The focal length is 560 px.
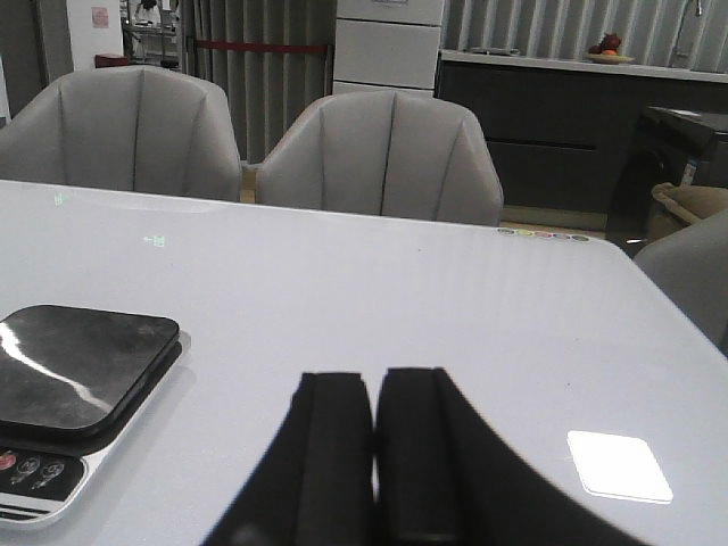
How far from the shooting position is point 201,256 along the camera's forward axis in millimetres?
687

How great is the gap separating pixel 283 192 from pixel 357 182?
0.161 meters

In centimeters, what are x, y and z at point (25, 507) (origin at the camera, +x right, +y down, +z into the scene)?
(-17.5, 13.0, 29.5)

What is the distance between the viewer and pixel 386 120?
117.1cm

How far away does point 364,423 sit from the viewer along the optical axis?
0.338 feet

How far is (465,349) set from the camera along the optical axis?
524 millimetres

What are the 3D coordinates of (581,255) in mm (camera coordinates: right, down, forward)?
(307, -6, 782)

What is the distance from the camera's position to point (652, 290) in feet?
2.249

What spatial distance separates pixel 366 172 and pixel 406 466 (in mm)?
1099

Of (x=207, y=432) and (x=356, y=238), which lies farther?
(x=356, y=238)

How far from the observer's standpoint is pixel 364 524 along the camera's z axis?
0.075m

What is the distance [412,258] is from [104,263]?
37.1 cm

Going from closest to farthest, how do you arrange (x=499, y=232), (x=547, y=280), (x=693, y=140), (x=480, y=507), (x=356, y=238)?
(x=480, y=507) → (x=547, y=280) → (x=356, y=238) → (x=499, y=232) → (x=693, y=140)

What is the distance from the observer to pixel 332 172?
1.157m

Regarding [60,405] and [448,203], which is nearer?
[60,405]

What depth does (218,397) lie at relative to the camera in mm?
430

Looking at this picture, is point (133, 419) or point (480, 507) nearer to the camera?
point (480, 507)

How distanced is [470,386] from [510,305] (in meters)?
0.175

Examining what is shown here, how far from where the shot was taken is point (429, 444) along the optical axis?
9.7cm

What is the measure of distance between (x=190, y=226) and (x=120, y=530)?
52.0cm

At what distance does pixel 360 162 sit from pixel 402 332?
0.678m

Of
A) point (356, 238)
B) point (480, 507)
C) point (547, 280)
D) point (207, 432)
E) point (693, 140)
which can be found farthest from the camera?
point (693, 140)

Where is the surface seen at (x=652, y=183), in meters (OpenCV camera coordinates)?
(0.954, -0.249, 1.847)
